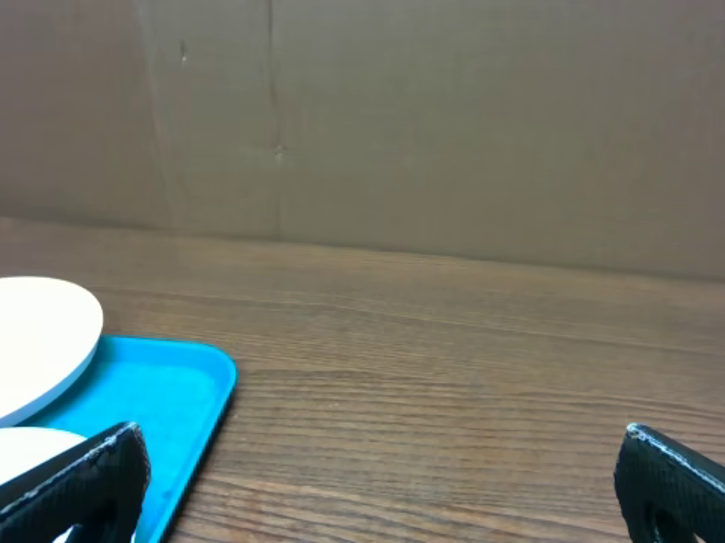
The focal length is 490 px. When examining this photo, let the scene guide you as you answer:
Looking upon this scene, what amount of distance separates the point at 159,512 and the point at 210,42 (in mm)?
474

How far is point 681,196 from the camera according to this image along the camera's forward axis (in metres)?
0.553

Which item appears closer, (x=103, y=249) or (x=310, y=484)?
(x=310, y=484)

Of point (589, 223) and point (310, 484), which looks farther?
point (589, 223)

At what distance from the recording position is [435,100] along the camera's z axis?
542 millimetres

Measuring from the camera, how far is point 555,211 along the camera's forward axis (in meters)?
0.581

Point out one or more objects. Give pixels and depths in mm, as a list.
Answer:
- brown cardboard wall (503,136): 549 mm
- turquoise tray (174,401): 366 mm

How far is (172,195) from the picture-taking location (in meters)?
0.640

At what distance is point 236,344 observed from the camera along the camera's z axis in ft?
1.442

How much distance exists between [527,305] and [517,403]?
0.541 feet

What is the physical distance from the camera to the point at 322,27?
0.524 meters

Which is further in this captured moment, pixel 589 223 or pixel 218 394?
pixel 589 223

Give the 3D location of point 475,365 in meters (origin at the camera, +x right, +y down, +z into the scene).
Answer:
(0.098, 0.082, 0.423)

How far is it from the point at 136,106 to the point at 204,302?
0.268m

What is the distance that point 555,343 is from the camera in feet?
1.495

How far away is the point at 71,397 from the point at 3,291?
14.8 centimetres

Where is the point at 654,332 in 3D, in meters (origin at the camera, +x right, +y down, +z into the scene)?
(0.293, 0.061, 0.478)

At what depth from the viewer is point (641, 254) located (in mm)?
592
